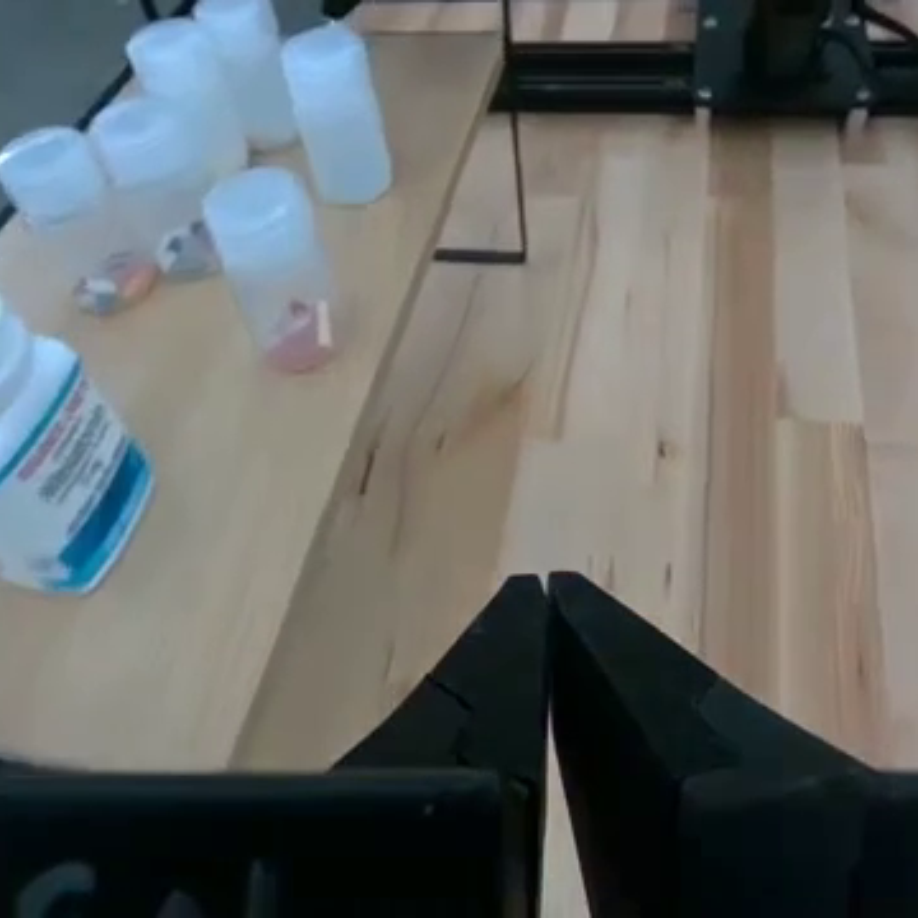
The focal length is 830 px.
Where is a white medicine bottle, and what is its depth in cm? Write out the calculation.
Location: (154, 161)
Endpoints: (129, 100), (198, 276)
Apparent size = sqrt((198 - 129)**2 + (276 - 100)**2) = 189 px
True size ~ 7.0 cm
Distance = focal length * true size / apparent size = 830 * 7.0 / 189 = 30.7 cm
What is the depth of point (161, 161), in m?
0.307
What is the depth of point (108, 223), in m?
0.312
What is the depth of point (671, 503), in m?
0.416
